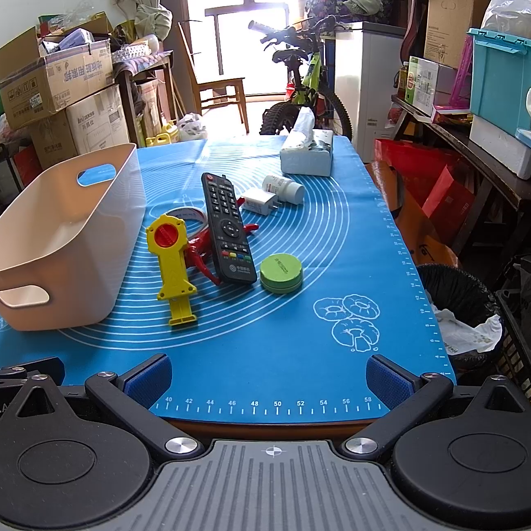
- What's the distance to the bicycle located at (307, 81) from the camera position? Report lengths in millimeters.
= 1032
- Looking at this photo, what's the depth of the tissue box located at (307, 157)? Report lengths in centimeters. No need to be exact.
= 49
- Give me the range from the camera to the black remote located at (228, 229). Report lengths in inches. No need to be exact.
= 13
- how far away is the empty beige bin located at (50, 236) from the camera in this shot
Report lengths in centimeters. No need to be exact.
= 42
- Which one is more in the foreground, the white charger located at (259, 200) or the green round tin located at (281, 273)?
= green round tin
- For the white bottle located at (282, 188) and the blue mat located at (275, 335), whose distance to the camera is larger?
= white bottle
